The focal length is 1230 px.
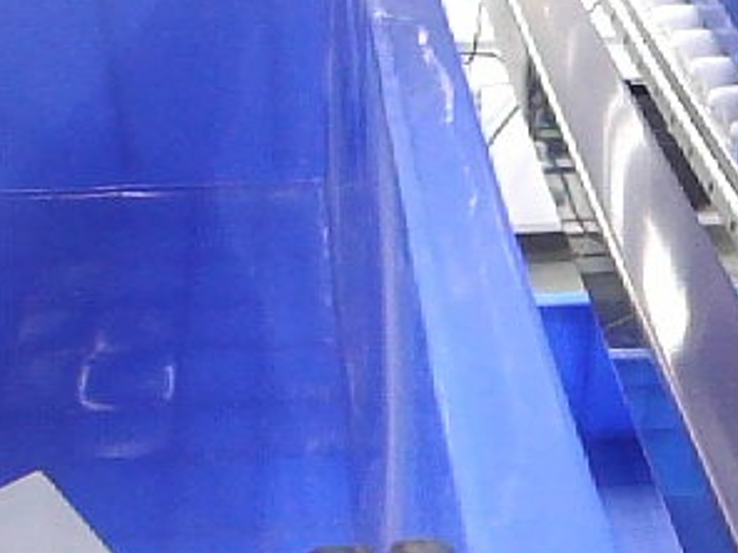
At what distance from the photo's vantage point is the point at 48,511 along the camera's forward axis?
11.13 inches

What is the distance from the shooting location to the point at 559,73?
605 millimetres

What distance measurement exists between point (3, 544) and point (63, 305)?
0.21m

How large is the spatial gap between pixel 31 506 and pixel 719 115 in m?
0.44

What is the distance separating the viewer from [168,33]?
50.7 cm

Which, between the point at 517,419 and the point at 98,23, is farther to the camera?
the point at 98,23

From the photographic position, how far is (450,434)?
0.16 meters

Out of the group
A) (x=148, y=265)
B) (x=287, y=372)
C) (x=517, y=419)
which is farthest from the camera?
(x=148, y=265)

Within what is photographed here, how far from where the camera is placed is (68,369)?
17.38 inches

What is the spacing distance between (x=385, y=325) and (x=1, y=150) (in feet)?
1.07

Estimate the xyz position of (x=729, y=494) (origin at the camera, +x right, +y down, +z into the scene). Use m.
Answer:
(0.105, 0.064, 0.358)

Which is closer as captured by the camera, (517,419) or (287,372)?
(517,419)

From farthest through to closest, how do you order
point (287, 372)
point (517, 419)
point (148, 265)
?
point (148, 265), point (287, 372), point (517, 419)

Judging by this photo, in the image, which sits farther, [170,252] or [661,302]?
[170,252]

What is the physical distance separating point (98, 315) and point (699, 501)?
0.760 ft

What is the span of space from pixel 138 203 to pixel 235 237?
0.05 m

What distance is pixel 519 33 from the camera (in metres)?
0.69

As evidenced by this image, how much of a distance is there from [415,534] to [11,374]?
0.28 meters

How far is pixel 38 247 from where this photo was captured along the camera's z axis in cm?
51.0

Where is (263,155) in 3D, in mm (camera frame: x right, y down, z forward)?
(-46, -52, 540)

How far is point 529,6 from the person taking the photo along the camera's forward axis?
689mm

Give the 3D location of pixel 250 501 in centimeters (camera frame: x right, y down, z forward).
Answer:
(-3.7, 7.1, 38.4)

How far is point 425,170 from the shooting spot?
224mm
